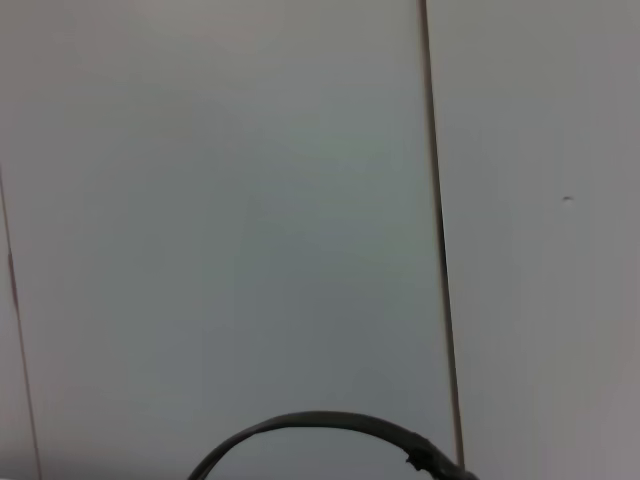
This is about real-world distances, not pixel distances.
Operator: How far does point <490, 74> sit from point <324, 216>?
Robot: 0.139 metres
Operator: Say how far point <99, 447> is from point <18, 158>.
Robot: 0.260 metres
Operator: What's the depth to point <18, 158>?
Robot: 0.525 metres
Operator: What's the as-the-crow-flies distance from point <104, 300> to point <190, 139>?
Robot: 0.162 metres
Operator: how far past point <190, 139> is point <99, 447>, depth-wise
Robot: 0.075 metres
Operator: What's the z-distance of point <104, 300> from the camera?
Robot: 0.514 metres
